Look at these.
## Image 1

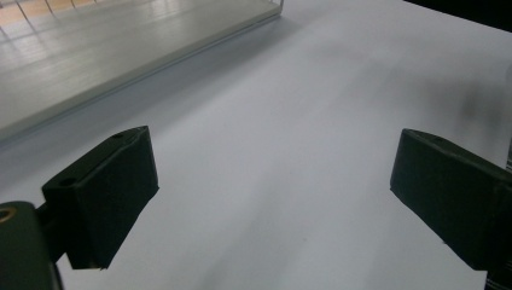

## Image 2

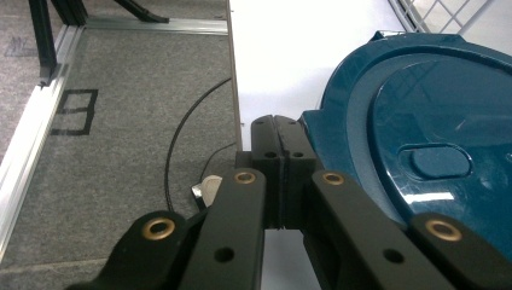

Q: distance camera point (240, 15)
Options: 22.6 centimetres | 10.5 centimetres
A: 22.6 centimetres
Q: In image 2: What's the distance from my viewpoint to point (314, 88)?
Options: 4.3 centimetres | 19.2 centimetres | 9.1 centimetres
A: 19.2 centimetres
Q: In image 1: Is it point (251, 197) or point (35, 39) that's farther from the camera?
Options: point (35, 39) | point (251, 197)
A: point (35, 39)
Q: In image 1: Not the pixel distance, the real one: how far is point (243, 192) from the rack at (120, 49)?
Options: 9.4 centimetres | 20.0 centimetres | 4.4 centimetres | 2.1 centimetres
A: 20.0 centimetres
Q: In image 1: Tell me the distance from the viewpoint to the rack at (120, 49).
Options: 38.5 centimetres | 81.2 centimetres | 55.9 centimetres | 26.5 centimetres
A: 26.5 centimetres
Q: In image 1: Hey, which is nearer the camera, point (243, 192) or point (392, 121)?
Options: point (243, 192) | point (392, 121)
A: point (243, 192)
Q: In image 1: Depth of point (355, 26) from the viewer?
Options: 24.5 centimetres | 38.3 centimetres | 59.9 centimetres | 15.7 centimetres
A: 38.3 centimetres
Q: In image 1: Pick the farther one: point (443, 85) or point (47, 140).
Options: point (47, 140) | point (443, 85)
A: point (443, 85)
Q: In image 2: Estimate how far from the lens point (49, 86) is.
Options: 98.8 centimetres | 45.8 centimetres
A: 98.8 centimetres
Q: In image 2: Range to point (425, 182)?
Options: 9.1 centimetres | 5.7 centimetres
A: 9.1 centimetres
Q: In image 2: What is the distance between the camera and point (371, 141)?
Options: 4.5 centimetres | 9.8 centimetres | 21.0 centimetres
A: 9.8 centimetres
